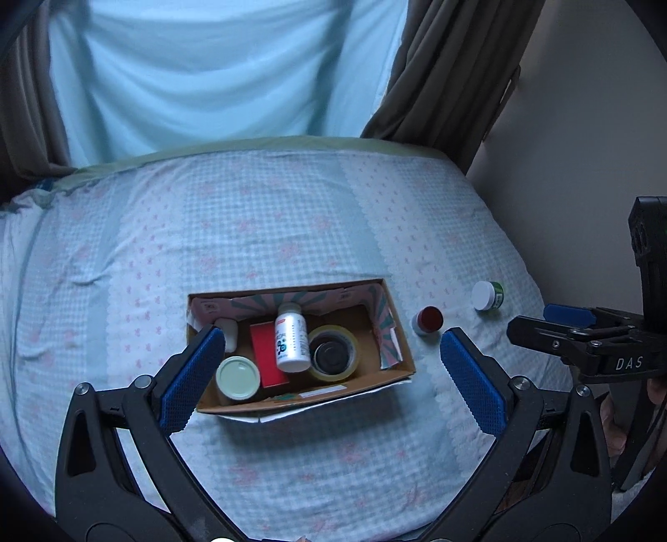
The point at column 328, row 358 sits 377 mm from the camera.
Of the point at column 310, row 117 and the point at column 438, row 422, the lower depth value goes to the point at column 438, row 422.
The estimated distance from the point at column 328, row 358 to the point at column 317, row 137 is 666 mm.
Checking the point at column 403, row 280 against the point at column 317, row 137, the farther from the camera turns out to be the point at column 317, row 137.
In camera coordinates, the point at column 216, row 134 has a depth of 831 mm.
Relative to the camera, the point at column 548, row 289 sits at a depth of 693 mm.
